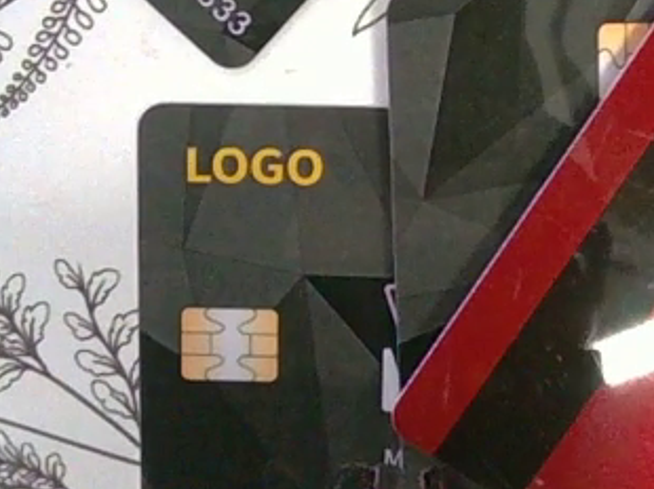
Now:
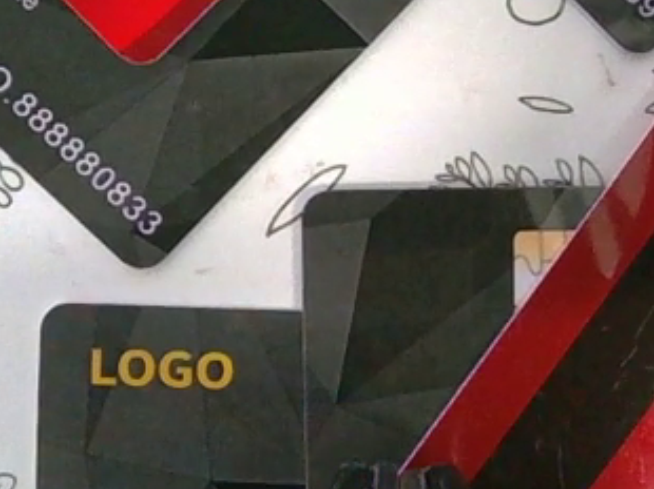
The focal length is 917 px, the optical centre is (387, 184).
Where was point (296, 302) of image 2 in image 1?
[383, 99]
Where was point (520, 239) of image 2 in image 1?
[604, 32]
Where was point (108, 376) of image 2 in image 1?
[203, 174]
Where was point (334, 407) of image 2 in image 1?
[421, 202]
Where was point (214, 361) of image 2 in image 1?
[304, 158]
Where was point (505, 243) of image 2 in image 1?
[590, 36]
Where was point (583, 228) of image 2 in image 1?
out of view
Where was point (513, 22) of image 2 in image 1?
out of view
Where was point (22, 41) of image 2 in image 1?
out of view
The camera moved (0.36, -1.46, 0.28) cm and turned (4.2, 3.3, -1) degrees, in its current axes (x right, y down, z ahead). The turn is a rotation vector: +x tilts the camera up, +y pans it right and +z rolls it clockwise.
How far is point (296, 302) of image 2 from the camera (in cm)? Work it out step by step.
Same point in image 1: (383, 99)
Lens distortion: small
With the camera's turn undone = (383, 99) rotated by (-4.2, -3.3, 1) degrees = (331, 166)
Parallax in y = 166 - 302 = -136 px
Pixels from centre = 166 - 184 = -18 px
Depth = (focal length × move down - pixels from centre × move ahead) / parallax = (917 × (-1.46) - (-18) × 0.28) / (-136) = (-1338.82 - (-5.04)) / (-136) = -1333.78 / (-136) = 9.8 cm
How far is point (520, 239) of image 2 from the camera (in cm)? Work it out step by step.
Same point in image 1: (604, 32)
Lens distortion: small
With the camera's turn undone = (604, 32) rotated by (-4.2, -3.3, 1) degrees = (549, 105)
Parallax in y = 105 - 239 = -134 px
Pixels from centre = 105 - 184 = -79 px
Depth = (focal length × move down - pixels from centre × move ahead) / parallax = (917 × (-1.46) - (-79) × 0.28) / (-134) = (-1338.82 - (-22.12)) / (-134) = -1316.7 / (-134) = 9.8 cm
